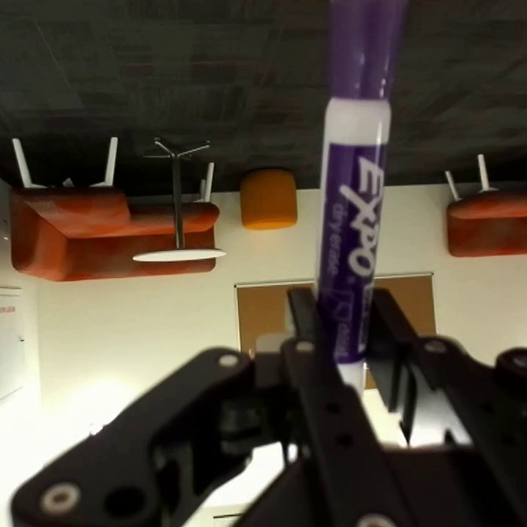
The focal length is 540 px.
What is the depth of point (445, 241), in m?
4.89
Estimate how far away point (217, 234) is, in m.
4.70
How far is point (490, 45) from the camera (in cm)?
240.7
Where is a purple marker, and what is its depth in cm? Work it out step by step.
Location: (347, 218)
Endpoints: (322, 192), (382, 196)
Apparent size = sqrt((382 - 322)^2 + (196 - 192)^2) = 60 px
Real size: about 1.5 cm
Distance from the camera = focal length * real size / apparent size = 540 * 1.5 / 60 = 13.5 cm
